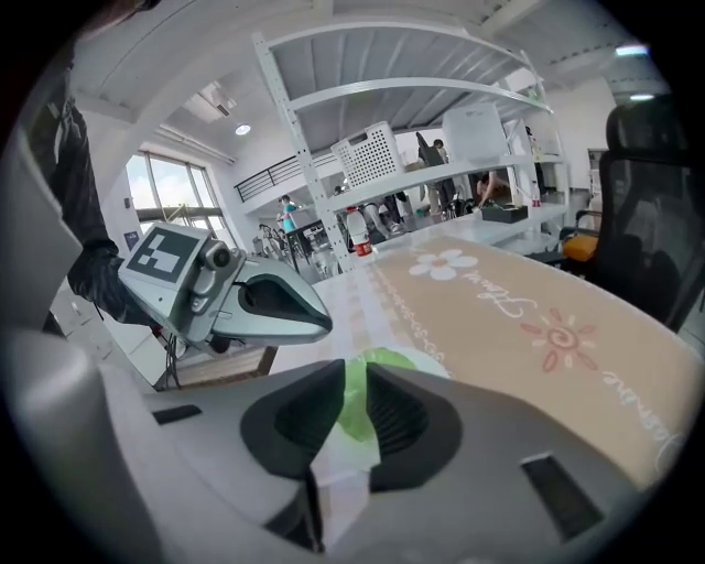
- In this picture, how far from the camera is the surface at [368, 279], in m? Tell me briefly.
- Looking through the camera, the surface at [368, 279] is about 0.495 metres away.
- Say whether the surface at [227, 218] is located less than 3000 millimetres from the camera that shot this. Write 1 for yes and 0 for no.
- 0
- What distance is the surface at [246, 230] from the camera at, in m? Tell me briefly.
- Seen from the camera, the surface at [246, 230] lies at a depth of 5.140 metres.
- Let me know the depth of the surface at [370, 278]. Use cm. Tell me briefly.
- The camera sees the surface at [370, 278] at a depth of 49.9 centimetres.
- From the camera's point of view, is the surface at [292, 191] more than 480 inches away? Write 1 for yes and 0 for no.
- 0
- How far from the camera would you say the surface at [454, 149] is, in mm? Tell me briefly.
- Measured from the camera, the surface at [454, 149] is 593 millimetres away.
